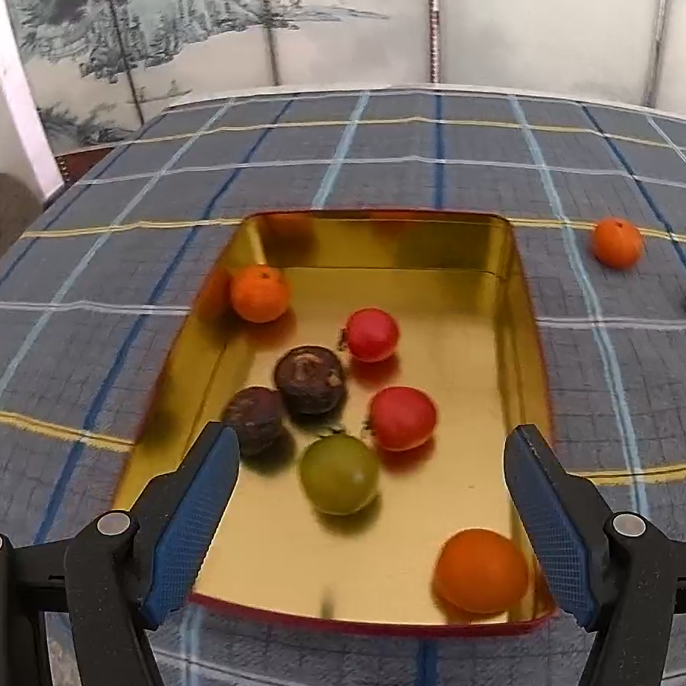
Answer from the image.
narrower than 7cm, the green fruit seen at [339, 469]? Yes.
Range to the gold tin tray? 31.4cm.
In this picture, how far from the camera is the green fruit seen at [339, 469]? 18.6cm.
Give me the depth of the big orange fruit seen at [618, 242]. 29.5cm.
